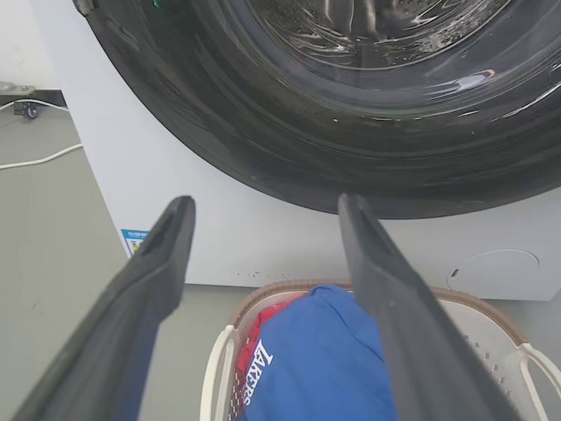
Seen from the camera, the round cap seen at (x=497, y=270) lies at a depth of 49.2 centimeters.
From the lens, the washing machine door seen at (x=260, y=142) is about 32.8 centimeters away.
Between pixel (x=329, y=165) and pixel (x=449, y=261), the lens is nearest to pixel (x=329, y=165).
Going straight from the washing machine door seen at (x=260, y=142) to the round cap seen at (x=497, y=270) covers 37.4 centimeters.
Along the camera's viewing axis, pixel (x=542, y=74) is 29.1 centimeters out.
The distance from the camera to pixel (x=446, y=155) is 32.1 centimeters.
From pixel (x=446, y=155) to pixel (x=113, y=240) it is 56.8 centimeters.
